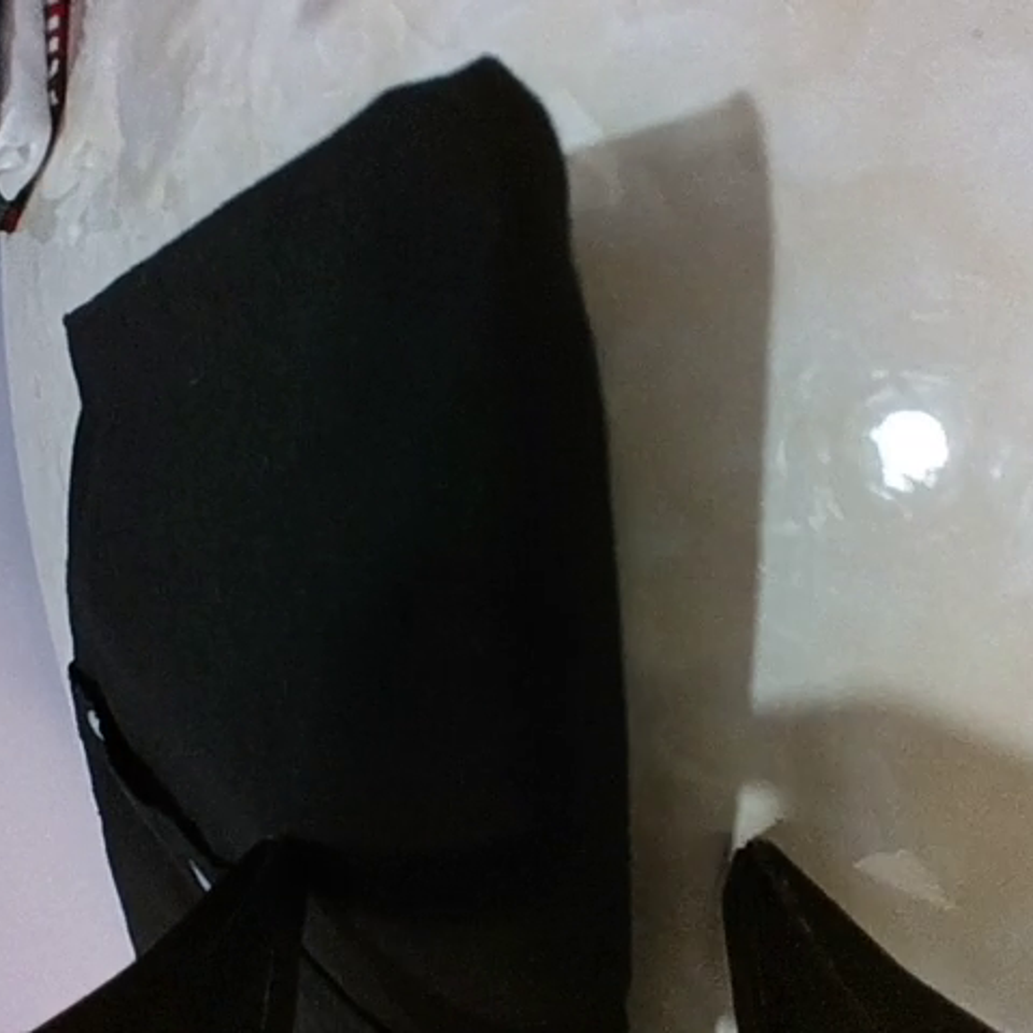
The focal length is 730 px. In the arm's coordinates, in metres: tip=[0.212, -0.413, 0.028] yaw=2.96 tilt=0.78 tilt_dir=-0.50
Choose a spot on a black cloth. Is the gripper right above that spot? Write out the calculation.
Black cloth: at (341, 571)
Going straight down, the gripper lands at: (557, 854)
Error right in the image ≈ -0.042 m
Error up in the image ≈ 0.036 m
Image right, in the arm's axes = (cos(yaw), sin(yaw)) = (cos(2.96), sin(2.96)) = (-0.984, 0.181)
Image up, in the arm's axes = (-sin(yaw), cos(yaw)) = (-0.181, -0.984)
Move = error right × image right + error up × image up = -0.042 × (-0.984, 0.181) + 0.036 × (-0.181, -0.984) = (0.035, -0.043) m
Target = tip + move = (0.212, -0.413) + (0.035, -0.043) = (0.247, -0.456) m
Length of the move = √(0.035² + (-0.043)²) = 0.055 m
Lined up (within 0.02 m)? 0.055 ≥ 0.02, so no
